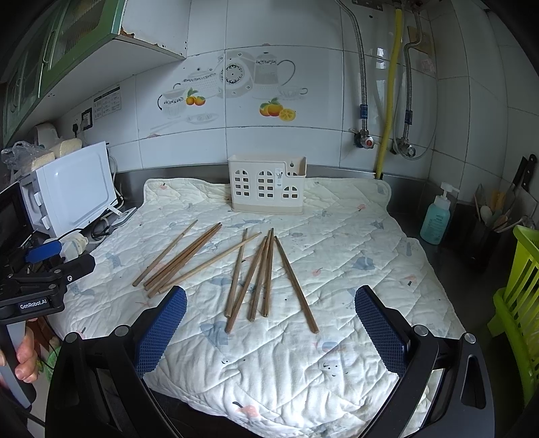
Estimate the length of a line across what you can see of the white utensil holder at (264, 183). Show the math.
True span ≈ 18.5 cm
Opposite edges: (230, 183), (303, 185)
Span in the image = sqrt((303 - 230)^2 + (185 - 183)^2) = 73 px
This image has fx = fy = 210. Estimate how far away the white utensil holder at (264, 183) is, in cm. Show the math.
Distance = focal length * true span / span in the image = 210 * 18.5 / 73 = 53.2 cm
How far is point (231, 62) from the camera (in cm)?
43.6
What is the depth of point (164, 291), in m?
0.30
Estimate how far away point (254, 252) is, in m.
0.40
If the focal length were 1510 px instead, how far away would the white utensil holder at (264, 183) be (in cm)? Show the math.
Distance = focal length * true span / span in the image = 1510 * 18.5 / 73 = 382.7 cm
